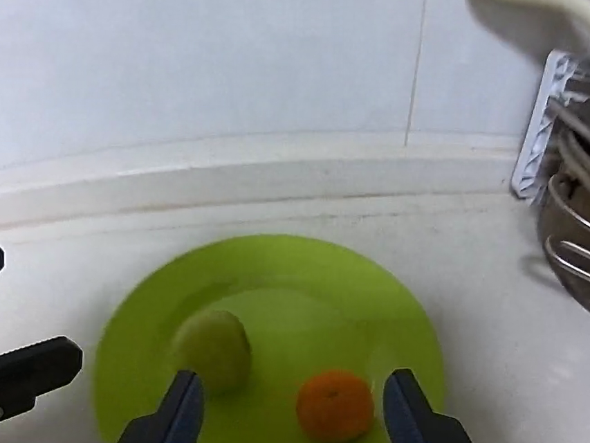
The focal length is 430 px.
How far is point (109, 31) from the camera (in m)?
0.286
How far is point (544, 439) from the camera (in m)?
0.228
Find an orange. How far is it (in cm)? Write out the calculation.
Position in the image: (335, 401)
Endpoints: (297, 414), (372, 399)
Apparent span = √((372 − 297)² + (414 − 399)²) = 76 px
True span ≈ 4.2 cm
Depth = focal length × true span / apparent span = 430 × 4.2 / 76 = 23.8 cm
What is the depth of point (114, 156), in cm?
36.5
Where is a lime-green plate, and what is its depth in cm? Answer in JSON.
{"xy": [316, 307], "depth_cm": 30.5}
